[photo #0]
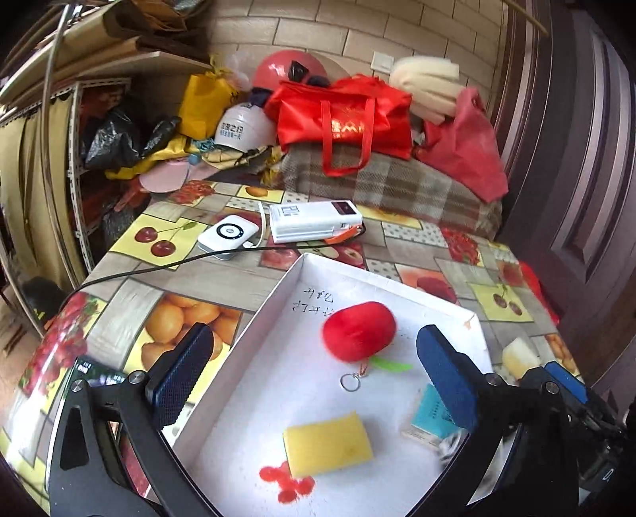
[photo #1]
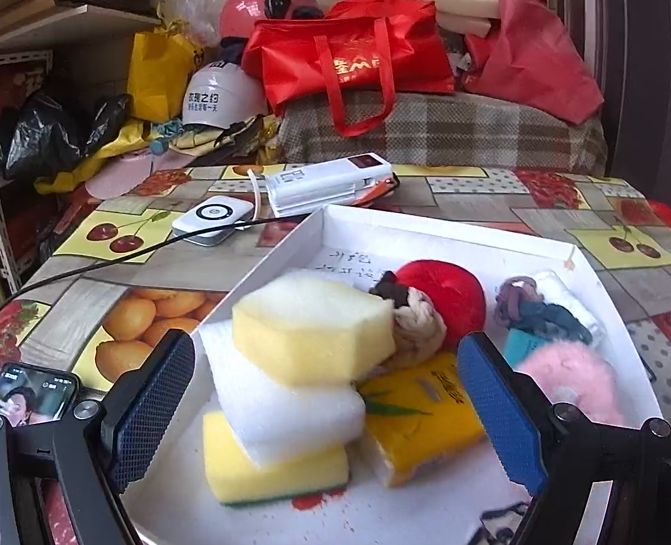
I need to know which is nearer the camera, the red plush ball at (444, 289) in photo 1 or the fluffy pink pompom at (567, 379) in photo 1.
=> The fluffy pink pompom.
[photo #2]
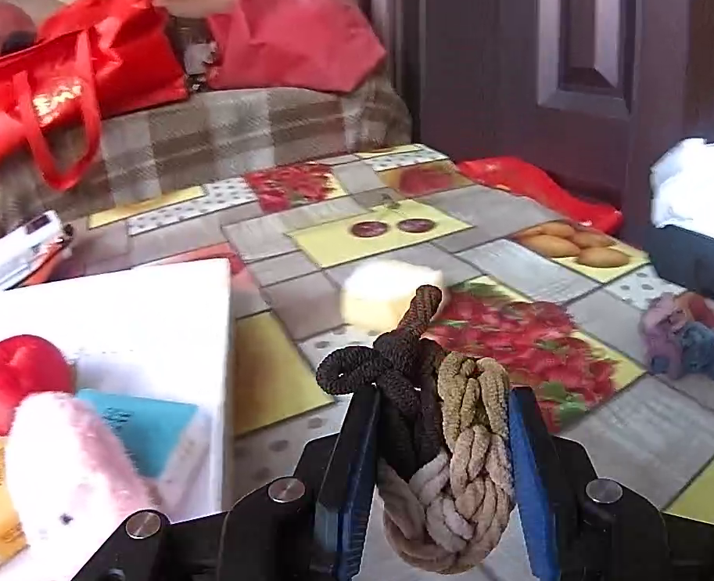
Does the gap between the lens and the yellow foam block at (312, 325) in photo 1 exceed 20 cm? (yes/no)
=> No.
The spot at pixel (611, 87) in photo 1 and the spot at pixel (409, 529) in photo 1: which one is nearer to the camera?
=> The spot at pixel (409, 529) in photo 1.
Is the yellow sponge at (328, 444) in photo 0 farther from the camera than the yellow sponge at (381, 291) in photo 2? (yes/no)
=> No.
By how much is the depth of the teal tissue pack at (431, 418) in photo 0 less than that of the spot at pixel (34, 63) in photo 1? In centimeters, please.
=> 48.5 cm.
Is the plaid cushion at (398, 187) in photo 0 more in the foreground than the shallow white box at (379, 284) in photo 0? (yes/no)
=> No.
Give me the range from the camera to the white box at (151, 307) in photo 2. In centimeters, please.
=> 33.0 cm.
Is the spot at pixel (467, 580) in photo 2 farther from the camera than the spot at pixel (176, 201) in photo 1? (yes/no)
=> No.
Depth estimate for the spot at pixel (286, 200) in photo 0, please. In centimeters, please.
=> 49.8 cm.
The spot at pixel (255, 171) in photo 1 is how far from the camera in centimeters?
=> 55.4 cm.
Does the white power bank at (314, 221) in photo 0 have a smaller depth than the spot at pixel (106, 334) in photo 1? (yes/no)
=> No.
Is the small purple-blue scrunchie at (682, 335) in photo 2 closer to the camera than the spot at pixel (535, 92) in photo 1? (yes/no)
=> Yes.
